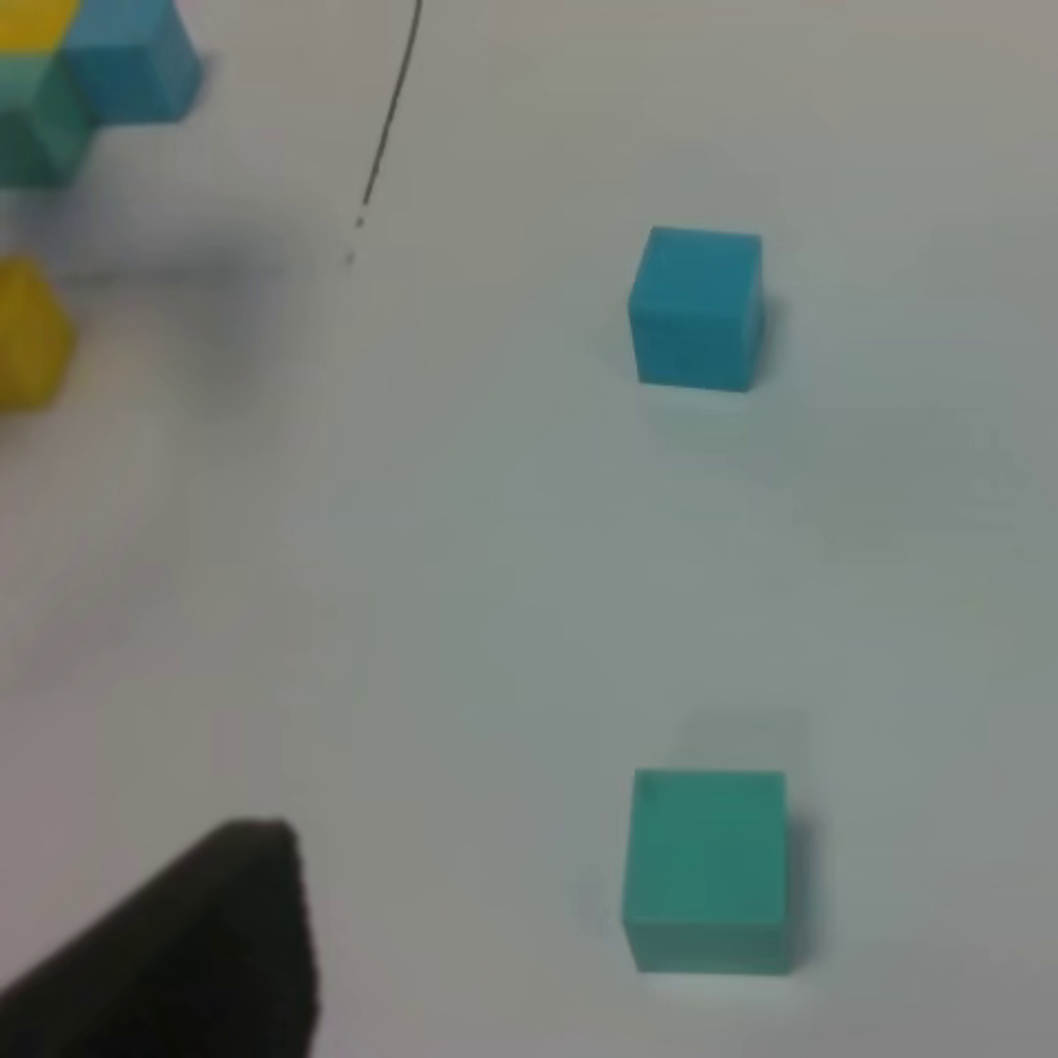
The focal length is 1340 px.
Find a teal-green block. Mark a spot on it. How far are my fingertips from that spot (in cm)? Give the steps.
Where the fingertips would meet: at (737, 865), depth ≈ 12.0 cm
Teal-green block: at (706, 869), depth ≈ 31.3 cm
Ahead = object depth − fingertip depth = 31.3 − 12.0 = 19.3 cm
Right of the fingertips ≈ -0.3 cm
Down from the fingertips ≈ 4.9 cm
Distance = √(ahead² + right² + down²) = √(19.3² + (-0.3)² + 4.9²) = 19.9 cm
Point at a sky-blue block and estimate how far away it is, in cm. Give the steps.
Position in the image: (699, 307)
Opposite edges: (691, 387), (702, 231)
Apparent size = √((702 − 691)² + (387 − 231)²) = 156 px
Physical size ≈ 5.2 cm
Distance from the camera = focal length × physical size ÷ apparent size = 1340 × 5.2 ÷ 156 = 44.7 cm
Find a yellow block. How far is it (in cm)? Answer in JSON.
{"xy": [27, 333], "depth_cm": 44.3}
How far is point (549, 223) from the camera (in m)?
0.509
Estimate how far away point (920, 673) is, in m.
0.387
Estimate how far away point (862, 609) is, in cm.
40.0
